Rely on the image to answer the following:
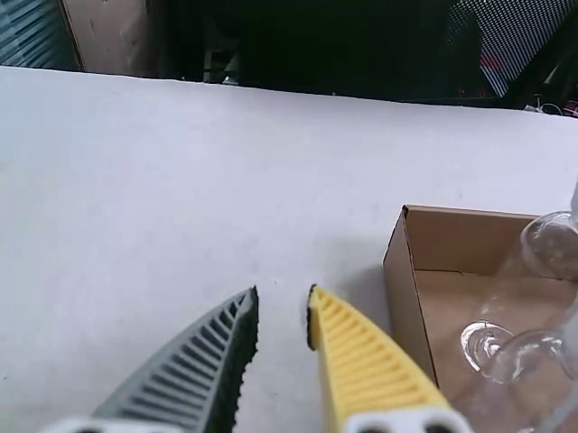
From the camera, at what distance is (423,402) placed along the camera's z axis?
87mm

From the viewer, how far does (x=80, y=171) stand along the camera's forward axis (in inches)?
12.57

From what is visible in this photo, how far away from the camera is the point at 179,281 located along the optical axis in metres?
0.252

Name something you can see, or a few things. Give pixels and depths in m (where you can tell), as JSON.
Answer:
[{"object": "tan panel", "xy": [104, 37], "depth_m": 1.374}, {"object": "wire mesh", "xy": [510, 37]}]

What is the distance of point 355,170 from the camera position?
13.68 inches

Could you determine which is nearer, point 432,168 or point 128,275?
point 128,275

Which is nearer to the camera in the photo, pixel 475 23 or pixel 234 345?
pixel 234 345

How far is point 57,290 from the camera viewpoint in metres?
0.240

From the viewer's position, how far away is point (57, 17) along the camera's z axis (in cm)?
126.0

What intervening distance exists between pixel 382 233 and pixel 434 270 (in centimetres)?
4.4

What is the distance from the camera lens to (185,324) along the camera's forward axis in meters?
0.231

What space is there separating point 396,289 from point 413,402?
153 mm

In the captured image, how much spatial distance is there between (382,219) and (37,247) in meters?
0.235

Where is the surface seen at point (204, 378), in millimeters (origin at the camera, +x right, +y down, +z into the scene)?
(-19, 35, 89)

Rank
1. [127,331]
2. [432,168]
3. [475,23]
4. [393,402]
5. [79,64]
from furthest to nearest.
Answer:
[79,64]
[475,23]
[432,168]
[127,331]
[393,402]

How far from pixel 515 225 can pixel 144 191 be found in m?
0.254

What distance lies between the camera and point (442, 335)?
238 mm

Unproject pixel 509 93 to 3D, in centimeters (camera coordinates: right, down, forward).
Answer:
(34.1, -19.3, 63.7)
